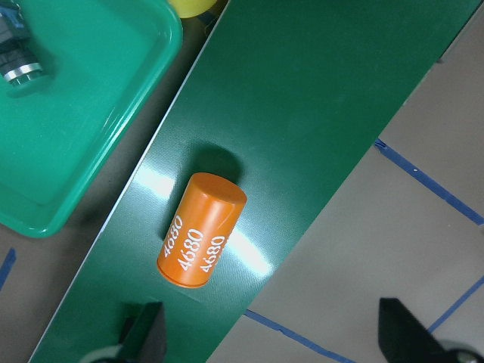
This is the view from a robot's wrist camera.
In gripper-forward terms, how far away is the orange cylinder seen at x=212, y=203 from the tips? 3.2 inches from the fingertips.
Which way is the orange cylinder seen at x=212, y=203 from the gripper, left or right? Left for the orange cylinder seen at x=212, y=203.
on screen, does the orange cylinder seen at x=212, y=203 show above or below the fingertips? In the picture, the orange cylinder seen at x=212, y=203 is above the fingertips.
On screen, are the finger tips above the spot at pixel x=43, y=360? Yes.
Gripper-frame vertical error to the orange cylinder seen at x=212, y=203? It's 1.3 inches up.
